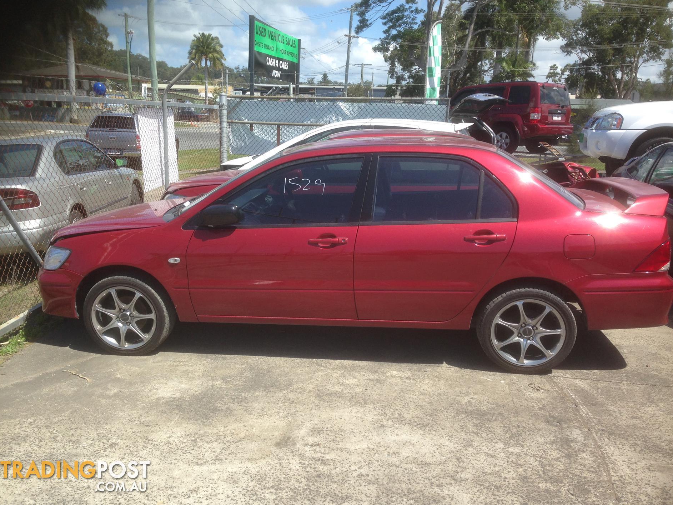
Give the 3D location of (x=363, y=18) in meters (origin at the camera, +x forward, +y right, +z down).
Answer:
(33.18, 1.58, -13.82)

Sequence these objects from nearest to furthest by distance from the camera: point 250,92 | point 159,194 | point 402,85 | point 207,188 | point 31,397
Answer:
point 31,397
point 207,188
point 159,194
point 250,92
point 402,85

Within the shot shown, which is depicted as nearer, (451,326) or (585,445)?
(585,445)

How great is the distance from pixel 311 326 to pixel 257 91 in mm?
28398

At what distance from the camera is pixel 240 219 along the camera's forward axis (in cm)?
408

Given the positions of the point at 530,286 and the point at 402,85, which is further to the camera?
the point at 402,85

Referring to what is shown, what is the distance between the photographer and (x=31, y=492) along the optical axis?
2.81 meters

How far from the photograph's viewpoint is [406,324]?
4.13 m

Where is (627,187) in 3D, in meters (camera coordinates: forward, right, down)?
(4.55, 2.35, -0.52)

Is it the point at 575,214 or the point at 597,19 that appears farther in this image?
the point at 597,19

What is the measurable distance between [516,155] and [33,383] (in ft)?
54.1

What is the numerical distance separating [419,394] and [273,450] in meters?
1.12

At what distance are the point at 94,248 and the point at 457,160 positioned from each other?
2779mm

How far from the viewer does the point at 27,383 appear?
3.94m

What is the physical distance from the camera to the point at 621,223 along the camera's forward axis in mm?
3872

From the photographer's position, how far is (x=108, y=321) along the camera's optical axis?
4.36m

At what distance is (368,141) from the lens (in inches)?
173

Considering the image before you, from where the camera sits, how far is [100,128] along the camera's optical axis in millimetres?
8261

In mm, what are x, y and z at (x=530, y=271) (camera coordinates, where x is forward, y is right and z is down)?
(3877, 1337, 134)

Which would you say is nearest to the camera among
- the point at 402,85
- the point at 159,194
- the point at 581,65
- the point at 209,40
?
the point at 159,194

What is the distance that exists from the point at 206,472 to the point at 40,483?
2.76 feet

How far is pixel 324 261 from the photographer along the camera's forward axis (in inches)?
158

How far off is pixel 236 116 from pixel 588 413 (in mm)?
10963
